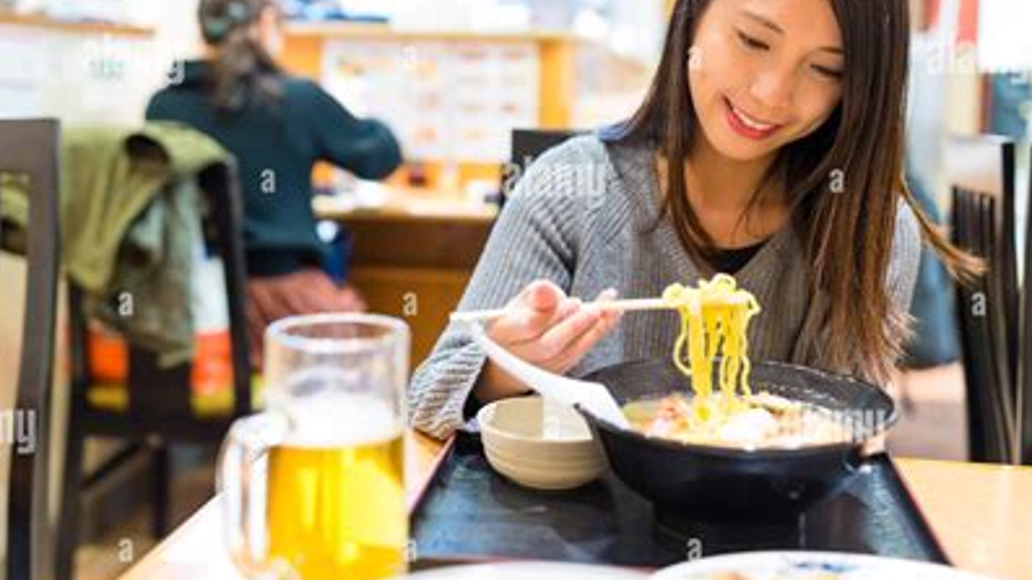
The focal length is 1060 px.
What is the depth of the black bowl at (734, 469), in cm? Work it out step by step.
Endpoints: (587, 418), (890, 424)
Physical size: about 17.3 cm
Apparent size = sqrt((890 - 587)^2 + (424 - 418)^2) = 303 px
Distance from the camera = focal length * physical size / apparent size = 1060 * 17.3 / 303 = 60.5 cm
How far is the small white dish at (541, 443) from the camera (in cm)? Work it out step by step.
Endpoints: (481, 443), (599, 444)
Physical size: about 8.0 cm
Apparent size = sqrt((599 - 481)^2 + (444 - 443)^2) = 118 px
Distance from the camera = focal length * physical size / apparent size = 1060 * 8.0 / 118 = 71.9 cm
